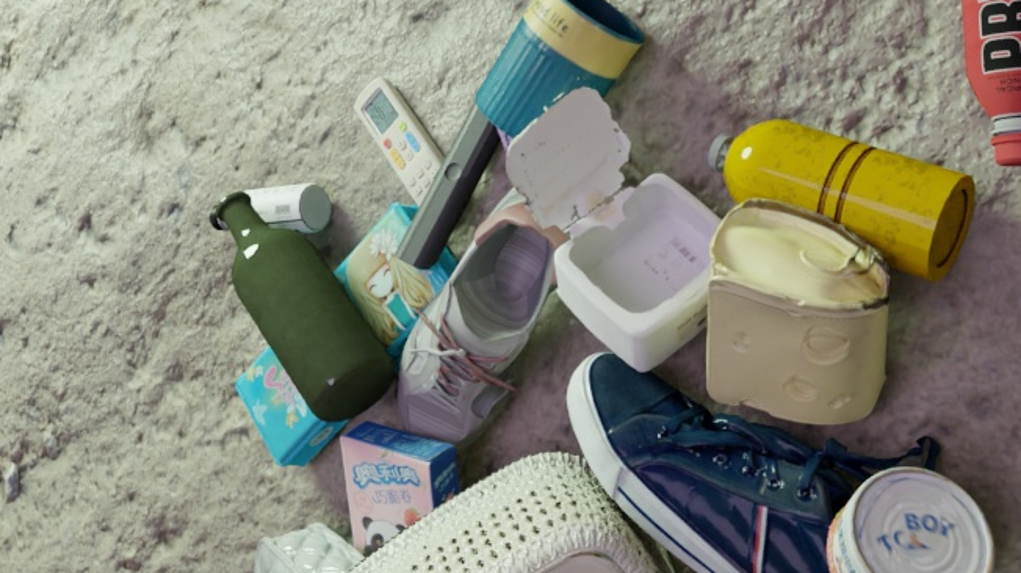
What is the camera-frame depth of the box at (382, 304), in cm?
115.6
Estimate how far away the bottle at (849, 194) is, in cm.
91.6
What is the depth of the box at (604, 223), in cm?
96.8
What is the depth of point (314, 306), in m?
1.085
